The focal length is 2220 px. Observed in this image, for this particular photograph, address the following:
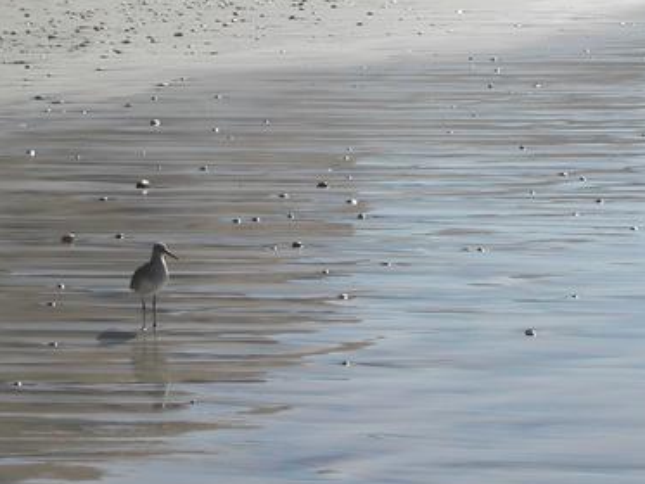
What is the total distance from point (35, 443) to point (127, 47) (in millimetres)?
13263

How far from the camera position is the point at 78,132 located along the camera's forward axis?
14.7m

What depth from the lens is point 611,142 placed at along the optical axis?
14005mm

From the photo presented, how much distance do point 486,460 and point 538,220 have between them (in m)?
4.47

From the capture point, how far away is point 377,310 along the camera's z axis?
9137 mm

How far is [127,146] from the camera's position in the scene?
46.3 feet

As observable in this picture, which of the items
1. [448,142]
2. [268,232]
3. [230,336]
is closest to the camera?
[230,336]

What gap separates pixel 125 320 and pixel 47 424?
170 centimetres

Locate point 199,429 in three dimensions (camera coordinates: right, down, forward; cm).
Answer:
(-40, 61, 726)

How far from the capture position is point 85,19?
893 inches

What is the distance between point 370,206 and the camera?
38.4 feet

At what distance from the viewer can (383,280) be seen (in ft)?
32.0

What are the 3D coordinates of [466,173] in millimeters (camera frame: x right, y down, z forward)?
(825, -393, 12761)

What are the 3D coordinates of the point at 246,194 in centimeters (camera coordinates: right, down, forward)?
(-42, -26, 1218)

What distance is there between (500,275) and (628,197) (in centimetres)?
223

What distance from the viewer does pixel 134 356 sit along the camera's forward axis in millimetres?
8360

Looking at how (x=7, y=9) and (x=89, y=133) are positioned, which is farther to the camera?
(x=7, y=9)

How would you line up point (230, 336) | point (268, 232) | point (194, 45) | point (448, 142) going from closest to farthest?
point (230, 336), point (268, 232), point (448, 142), point (194, 45)

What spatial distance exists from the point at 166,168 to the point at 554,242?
3.30m

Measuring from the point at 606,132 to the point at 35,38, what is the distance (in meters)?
7.74

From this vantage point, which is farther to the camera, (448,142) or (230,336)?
(448,142)

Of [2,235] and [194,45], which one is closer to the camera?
[2,235]

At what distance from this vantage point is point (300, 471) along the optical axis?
6757 mm
